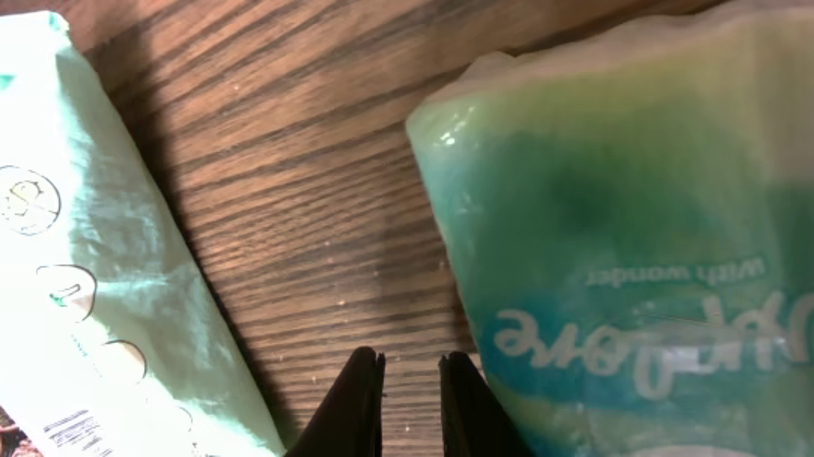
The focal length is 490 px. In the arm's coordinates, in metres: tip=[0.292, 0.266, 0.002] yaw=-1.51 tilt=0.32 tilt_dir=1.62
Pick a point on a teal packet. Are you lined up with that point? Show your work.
Teal packet: pixel (665, 161)
Where the gripper would land: (441, 338)
Offset right in the image ~ 0.031 m
Offset up in the image ~ 0.053 m
Image right, in the arm's axes = (cos(yaw), sin(yaw)) = (cos(-1.51), sin(-1.51)) = (0.061, -0.998)
Image up, in the arm's axes = (-sin(yaw), cos(yaw)) = (0.998, 0.061)
Move = offset right * image right + offset up * image up = 0.031 * (0.061, -0.998) + 0.053 * (0.998, 0.061) = (0.055, -0.028) m
New position = tip + move = (0.292, 0.266) + (0.055, -0.028) = (0.347, 0.238) m
Distance to move = sqrt(0.055**2 + (-0.028)**2) = 0.062 m
Lined up (within 0.02 m)? 0.062 >= 0.02, so no
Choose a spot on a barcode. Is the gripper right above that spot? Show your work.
Barcode: pixel (74, 432)
Where the gripper would land: (441, 338)
Offset right in the image ~ -0.096 m
Offset up in the image ~ -0.041 m
Image right, in the arm's axes = (cos(yaw), sin(yaw)) = (cos(-1.51), sin(-1.51)) = (0.061, -0.998)
Image up, in the arm's axes = (-sin(yaw), cos(yaw)) = (0.998, 0.061)
Move = offset right * image right + offset up * image up = -0.096 * (0.061, -0.998) + (-0.041) * (0.998, 0.061) = (-0.047, 0.093) m
New position = tip + move = (0.292, 0.266) + (-0.047, 0.093) = (0.245, 0.359) m
Distance to move = sqrt((-0.047)**2 + 0.093**2) = 0.104 m
Lined up (within 0.02 m)? 0.104 >= 0.02, so no
